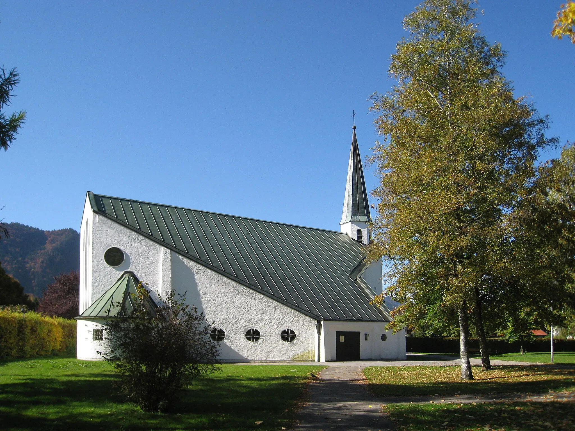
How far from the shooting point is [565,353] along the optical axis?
40.7 metres

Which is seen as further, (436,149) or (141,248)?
(141,248)

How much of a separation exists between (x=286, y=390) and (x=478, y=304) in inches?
394

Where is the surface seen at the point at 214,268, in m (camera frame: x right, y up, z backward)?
(-4.10, -3.00, -27.06)

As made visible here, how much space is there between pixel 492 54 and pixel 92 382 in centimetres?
1868

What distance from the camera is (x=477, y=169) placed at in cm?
1694

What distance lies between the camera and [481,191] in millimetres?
16938

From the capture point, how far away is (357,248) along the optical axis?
1496 inches

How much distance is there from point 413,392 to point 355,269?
20081mm

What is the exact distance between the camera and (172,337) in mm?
10070

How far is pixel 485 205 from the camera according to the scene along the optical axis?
55.2 feet

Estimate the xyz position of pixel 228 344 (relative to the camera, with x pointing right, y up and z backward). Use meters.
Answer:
(-3.22, -7.09, -26.42)

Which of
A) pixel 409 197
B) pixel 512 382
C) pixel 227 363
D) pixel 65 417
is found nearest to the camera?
pixel 65 417

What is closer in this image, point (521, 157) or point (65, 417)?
point (65, 417)

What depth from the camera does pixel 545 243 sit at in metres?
16.6

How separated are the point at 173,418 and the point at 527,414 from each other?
7021 mm

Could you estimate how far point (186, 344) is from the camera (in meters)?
10.2

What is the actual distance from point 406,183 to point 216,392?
390 inches

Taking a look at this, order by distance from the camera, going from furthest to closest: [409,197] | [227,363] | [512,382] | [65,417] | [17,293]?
[17,293] > [227,363] > [409,197] > [512,382] > [65,417]

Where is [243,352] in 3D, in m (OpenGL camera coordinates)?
(-2.39, -7.48, -26.42)

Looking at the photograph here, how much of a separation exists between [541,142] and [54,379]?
59.8 ft

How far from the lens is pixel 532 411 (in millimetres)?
9891

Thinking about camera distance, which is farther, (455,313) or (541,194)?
(455,313)
